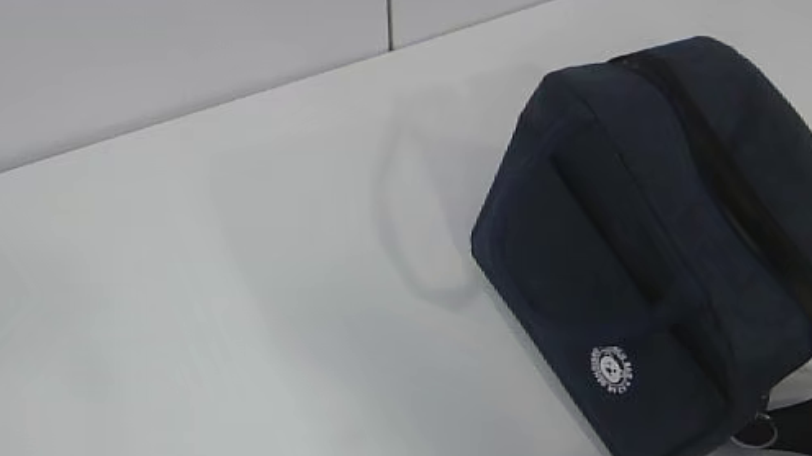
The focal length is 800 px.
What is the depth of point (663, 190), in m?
0.427
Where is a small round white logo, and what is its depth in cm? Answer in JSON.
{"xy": [609, 366], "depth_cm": 49.6}
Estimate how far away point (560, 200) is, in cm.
46.7
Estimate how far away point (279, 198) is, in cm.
63.1
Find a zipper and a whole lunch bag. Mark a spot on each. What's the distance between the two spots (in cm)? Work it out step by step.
Zipper: at (748, 216), depth ~ 44.2 cm
Whole lunch bag: at (675, 241), depth ~ 42.3 cm
Difference in the image plane ~ 4.7 cm
Depth difference = 44.2 - 42.3 = 1.9 cm
Total distance = sqrt(difference in the image plane**2 + depth difference**2) = sqrt(4.7**2 + 1.9**2) = 5.1 cm
